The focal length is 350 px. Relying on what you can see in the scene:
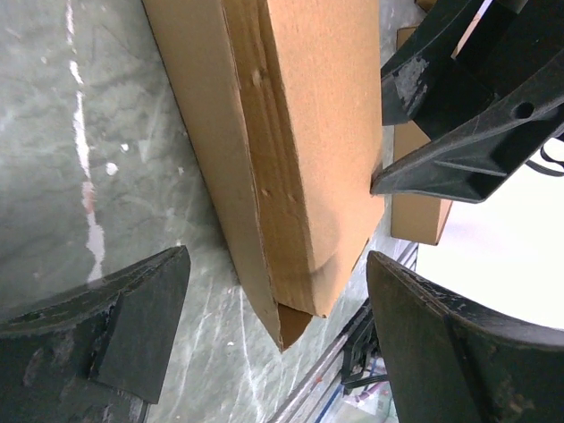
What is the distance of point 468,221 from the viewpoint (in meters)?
0.64

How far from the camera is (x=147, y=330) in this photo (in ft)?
0.35

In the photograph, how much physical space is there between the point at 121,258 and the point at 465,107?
21.9cm

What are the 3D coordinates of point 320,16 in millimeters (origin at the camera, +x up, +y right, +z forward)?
(65, 13, 116)

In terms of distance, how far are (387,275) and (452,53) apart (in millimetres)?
170

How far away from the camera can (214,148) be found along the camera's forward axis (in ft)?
0.44

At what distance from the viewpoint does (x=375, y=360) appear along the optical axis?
17.00 inches

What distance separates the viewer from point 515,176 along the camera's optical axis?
0.59m

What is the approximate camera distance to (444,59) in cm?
21.9

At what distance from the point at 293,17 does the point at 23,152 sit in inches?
3.36

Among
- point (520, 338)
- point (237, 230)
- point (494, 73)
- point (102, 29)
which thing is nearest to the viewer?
point (520, 338)

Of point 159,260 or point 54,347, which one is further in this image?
point 159,260

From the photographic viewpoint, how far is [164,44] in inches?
4.70

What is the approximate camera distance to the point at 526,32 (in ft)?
0.61

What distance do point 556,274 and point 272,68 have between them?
2.266 ft

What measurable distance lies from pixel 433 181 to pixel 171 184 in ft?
0.48

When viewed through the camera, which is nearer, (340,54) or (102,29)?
(102,29)

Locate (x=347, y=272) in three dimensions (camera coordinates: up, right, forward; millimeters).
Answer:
(-31, 33, 180)

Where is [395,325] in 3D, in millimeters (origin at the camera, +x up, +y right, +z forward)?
(-37, 37, 113)

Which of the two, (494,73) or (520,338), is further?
(494,73)

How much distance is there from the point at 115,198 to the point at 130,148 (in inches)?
0.72

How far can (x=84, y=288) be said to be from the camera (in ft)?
0.38

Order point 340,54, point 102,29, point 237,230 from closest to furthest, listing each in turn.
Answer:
point 102,29
point 340,54
point 237,230
